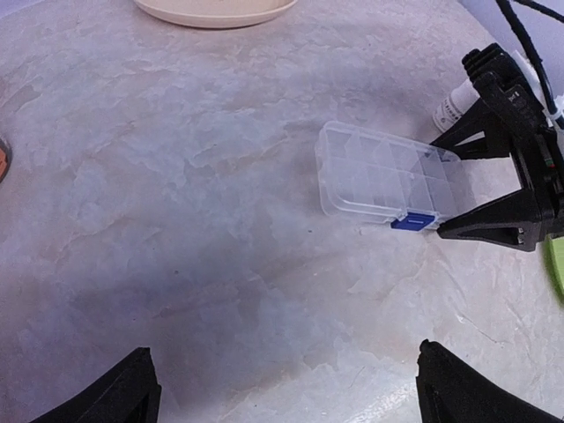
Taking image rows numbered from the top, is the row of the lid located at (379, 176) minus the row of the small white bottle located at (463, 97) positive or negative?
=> positive
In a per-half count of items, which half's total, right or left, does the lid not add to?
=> left
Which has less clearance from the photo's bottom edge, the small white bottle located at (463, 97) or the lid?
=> the lid
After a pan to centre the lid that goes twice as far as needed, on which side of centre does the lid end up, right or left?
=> left
